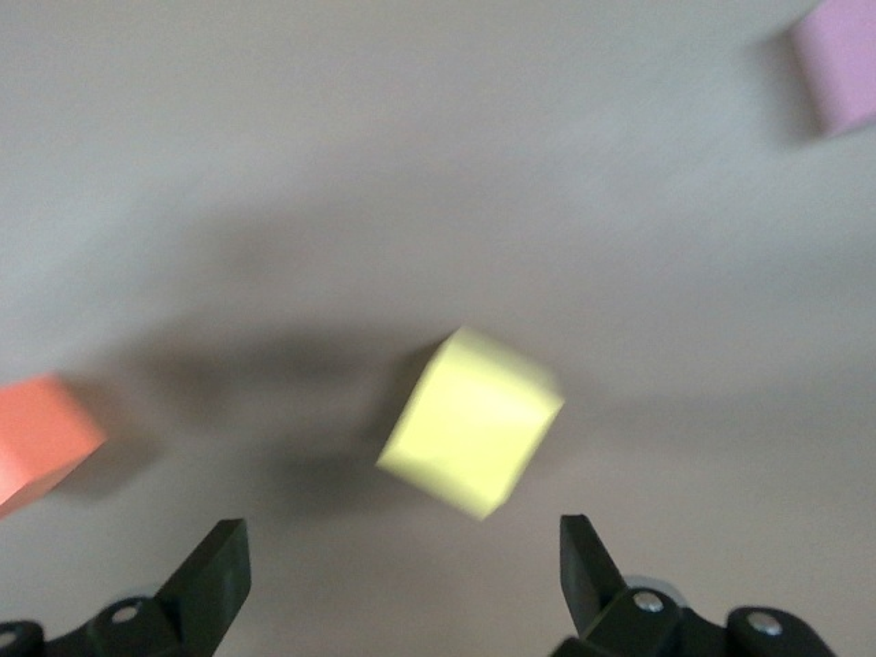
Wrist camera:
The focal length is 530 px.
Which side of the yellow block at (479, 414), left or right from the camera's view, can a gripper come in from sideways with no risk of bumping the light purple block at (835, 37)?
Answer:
Left.
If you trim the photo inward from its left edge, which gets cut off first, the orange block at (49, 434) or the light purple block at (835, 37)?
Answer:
The orange block.
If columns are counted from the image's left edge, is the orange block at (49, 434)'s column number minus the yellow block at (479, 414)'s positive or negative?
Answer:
Negative.
